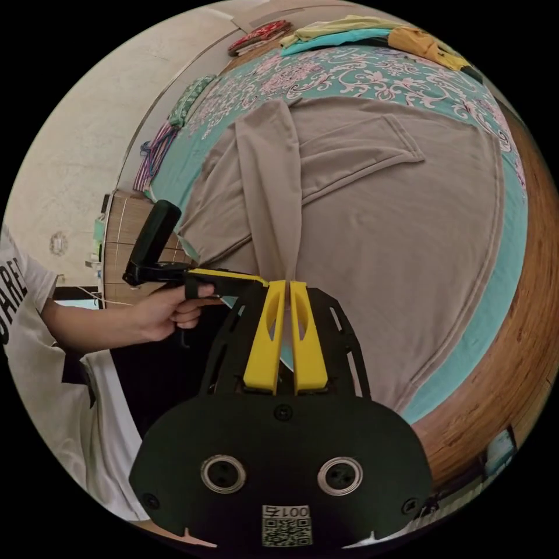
nearer item, pixel (262, 253) vs pixel (174, 297):
Pixel (174, 297).
more remote of pixel (402, 192) and pixel (205, 265):
Pixel (205, 265).
depth of pixel (219, 156):
36.3 centimeters.
camera range to pixel (350, 147):
17.0 centimeters.
